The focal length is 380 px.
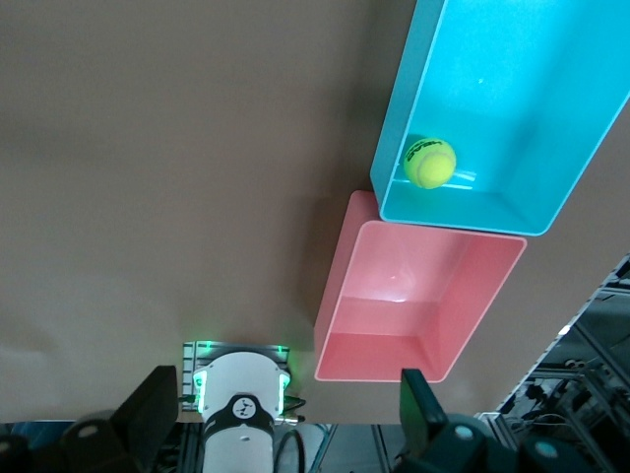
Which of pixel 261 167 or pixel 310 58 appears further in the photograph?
pixel 261 167

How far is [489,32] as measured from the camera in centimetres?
45.4

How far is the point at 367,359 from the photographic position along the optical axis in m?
0.685

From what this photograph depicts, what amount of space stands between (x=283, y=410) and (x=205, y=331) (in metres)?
0.247

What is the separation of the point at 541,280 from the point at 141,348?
0.746 meters

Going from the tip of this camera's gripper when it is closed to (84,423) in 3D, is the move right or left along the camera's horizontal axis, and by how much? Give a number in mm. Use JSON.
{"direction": "left", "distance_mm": 56}

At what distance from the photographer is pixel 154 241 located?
1.835 ft

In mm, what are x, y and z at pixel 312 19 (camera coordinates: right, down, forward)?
(-6, -245, 423)

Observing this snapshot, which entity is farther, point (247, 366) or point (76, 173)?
point (247, 366)

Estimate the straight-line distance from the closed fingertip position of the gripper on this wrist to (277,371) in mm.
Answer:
618

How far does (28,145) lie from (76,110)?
8.0 cm

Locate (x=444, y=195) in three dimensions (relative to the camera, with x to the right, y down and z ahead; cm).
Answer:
(18.2, -6.1, 54.6)

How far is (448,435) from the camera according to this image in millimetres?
104

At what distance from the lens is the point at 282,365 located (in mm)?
755

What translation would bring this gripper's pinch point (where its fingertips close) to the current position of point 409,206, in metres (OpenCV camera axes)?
(0.131, -0.101, 0.333)

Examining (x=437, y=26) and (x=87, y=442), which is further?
(x=437, y=26)

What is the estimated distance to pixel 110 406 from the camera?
0.764 metres

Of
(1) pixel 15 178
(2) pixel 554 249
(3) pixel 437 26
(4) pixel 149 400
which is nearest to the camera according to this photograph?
(4) pixel 149 400

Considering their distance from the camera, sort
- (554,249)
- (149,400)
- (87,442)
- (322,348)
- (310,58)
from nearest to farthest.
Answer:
(87,442) < (149,400) < (310,58) < (322,348) < (554,249)

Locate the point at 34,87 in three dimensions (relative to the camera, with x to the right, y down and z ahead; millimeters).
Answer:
(-319, -170, 426)

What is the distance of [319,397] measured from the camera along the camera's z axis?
831mm

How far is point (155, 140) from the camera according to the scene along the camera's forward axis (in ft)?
1.564

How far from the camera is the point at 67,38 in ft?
1.328

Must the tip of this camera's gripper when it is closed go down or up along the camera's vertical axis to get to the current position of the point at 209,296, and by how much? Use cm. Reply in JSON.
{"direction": "down", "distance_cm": 3.6}

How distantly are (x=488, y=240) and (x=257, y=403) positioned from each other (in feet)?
1.545

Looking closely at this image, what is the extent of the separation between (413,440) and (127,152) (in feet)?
1.575

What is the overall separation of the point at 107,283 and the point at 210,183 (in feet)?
0.794
